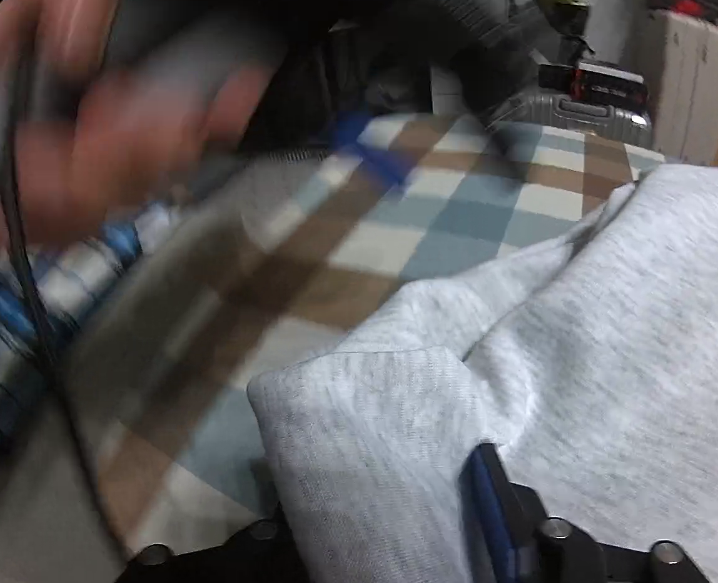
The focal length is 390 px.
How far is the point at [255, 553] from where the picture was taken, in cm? 6.9
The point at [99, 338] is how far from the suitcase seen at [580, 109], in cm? 128.1
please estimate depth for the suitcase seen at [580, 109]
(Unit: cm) 96.0
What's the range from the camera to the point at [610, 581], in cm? 4.9
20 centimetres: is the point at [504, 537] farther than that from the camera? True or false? false
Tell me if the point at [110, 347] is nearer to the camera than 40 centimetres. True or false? true
